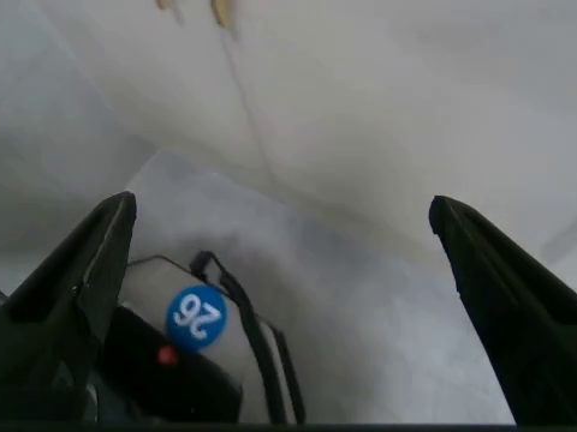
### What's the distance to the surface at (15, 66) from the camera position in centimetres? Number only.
63

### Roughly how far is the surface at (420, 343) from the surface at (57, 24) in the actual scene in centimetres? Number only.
83

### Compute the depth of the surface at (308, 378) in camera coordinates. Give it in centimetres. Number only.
74

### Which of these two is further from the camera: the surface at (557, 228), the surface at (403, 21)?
surface at (557, 228)

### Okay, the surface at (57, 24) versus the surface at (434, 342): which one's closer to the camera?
surface at (57, 24)

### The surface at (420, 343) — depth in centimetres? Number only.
72

